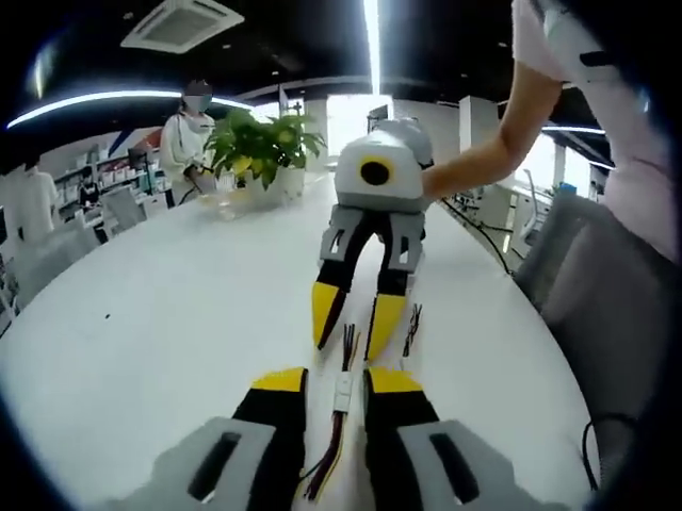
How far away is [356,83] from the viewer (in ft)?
13.261

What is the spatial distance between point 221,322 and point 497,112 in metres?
5.822

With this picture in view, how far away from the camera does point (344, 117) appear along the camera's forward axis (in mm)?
4600

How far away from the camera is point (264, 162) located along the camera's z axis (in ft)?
1.753

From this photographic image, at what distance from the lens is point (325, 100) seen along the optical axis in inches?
174.93

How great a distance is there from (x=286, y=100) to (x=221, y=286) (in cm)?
222.1

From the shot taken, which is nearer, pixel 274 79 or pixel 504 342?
pixel 504 342

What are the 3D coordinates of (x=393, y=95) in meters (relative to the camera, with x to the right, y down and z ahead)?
(1.304, -4.021, 4.145)

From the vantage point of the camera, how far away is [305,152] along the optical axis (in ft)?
2.029

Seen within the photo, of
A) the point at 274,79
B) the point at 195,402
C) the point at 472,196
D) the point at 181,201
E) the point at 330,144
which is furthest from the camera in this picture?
the point at 330,144

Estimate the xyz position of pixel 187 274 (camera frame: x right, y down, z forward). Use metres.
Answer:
(-0.246, 0.017, 0.305)

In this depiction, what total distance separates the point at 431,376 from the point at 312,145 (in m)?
0.676

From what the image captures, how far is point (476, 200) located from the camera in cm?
312.3

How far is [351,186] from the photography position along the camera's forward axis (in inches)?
7.25

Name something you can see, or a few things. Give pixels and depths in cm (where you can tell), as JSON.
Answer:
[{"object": "white table", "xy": [160, 308], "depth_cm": 22.4}, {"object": "person", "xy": [190, 128], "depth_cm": 101.6}, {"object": "potted plant", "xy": [261, 144], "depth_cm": 52.9}, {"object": "grey chair", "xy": [597, 308]}, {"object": "spare cable", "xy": [413, 325]}]

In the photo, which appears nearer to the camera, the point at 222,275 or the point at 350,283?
the point at 350,283

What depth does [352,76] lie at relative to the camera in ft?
11.679

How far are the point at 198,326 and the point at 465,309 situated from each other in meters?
0.301
